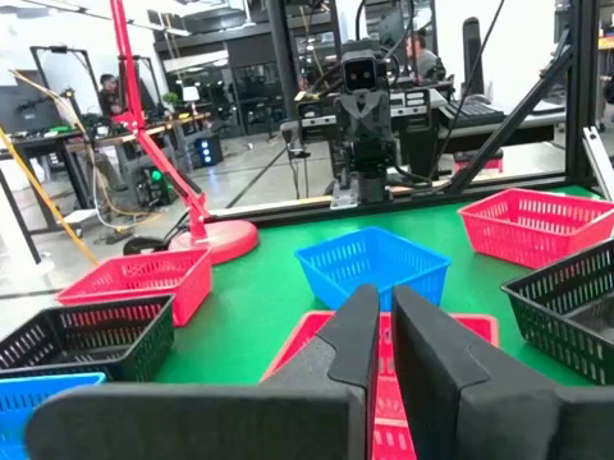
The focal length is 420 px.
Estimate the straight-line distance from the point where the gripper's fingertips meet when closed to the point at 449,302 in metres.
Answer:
0.35

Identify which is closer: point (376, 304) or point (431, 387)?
point (431, 387)

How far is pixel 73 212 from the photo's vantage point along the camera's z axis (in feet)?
14.37

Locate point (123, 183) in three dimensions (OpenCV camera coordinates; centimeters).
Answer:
(-192.6, -49.2, 456.0)

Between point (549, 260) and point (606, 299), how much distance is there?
7.9 cm

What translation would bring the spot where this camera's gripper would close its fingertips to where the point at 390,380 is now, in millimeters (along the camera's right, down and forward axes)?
(49, 102, 223)

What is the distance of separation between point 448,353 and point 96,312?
0.47 metres

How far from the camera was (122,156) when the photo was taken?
443.3 centimetres

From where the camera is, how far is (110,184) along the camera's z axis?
454.7cm

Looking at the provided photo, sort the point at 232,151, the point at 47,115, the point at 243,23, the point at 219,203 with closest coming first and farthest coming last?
the point at 219,203 < the point at 47,115 < the point at 243,23 < the point at 232,151

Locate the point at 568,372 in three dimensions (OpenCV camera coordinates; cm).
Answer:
(20.1, 11.0, 29.8)

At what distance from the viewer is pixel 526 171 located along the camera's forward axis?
774 millimetres

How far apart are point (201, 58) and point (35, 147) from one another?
1829 millimetres

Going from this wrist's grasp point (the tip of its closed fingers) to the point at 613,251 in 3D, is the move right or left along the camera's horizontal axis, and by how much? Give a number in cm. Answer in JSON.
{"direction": "right", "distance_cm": 27.6}

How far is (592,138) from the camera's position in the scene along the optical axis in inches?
24.87

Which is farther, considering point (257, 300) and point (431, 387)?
point (257, 300)

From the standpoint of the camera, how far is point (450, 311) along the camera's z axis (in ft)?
1.34

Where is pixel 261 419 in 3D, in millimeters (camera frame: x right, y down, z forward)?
(-4, 16, 36)

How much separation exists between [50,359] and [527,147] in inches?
40.15

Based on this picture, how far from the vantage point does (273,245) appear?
69.0cm

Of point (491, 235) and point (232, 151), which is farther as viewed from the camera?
point (232, 151)

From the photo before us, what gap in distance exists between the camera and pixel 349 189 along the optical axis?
83.1cm

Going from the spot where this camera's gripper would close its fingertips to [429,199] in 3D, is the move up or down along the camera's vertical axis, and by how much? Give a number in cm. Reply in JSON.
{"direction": "up", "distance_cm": 7.4}

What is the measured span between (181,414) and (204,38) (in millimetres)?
5033

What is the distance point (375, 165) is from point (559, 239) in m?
0.37

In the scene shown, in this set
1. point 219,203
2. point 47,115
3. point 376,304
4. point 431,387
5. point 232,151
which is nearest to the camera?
point 431,387

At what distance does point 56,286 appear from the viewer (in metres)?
3.04
